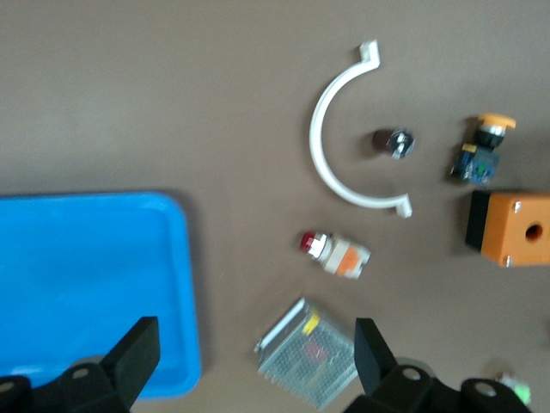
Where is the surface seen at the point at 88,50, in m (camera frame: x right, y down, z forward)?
(-0.196, -0.165, 0.342)

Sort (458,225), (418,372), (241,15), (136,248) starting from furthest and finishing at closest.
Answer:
(458,225)
(136,248)
(241,15)
(418,372)

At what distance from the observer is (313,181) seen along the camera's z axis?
0.40 metres

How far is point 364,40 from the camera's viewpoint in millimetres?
362

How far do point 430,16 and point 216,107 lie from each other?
0.26 metres

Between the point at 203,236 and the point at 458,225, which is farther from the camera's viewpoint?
the point at 458,225

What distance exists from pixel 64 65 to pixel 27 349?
0.35m

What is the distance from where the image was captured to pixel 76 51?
13.42 inches

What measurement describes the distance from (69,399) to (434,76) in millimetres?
425

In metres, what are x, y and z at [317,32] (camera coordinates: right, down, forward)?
(0.043, -0.191, 0.356)

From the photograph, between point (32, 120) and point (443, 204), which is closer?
point (32, 120)

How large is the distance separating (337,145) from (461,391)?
1.043 ft

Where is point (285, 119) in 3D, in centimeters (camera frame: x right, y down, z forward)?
(0.9, -10.3, 37.6)

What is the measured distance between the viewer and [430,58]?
373 millimetres

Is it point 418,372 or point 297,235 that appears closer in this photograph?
point 418,372

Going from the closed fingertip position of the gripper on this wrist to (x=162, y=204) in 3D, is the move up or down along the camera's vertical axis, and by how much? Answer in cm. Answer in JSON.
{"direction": "up", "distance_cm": 6.9}

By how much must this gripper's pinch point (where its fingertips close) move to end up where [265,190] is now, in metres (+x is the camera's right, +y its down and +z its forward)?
(-0.004, -0.085, 0.231)

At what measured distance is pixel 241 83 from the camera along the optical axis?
363 millimetres

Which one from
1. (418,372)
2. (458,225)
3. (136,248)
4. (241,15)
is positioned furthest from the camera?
(458,225)

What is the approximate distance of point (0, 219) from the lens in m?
0.38

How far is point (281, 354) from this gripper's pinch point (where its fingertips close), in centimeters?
27.6

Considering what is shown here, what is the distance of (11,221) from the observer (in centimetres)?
37.6

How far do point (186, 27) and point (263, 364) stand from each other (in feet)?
1.30

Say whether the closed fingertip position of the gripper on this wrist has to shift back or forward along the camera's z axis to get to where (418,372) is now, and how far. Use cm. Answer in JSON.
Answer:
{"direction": "back", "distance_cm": 6.1}

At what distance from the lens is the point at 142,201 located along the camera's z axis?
35.4 centimetres

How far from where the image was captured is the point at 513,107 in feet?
1.29

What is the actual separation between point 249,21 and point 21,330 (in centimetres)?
45.7
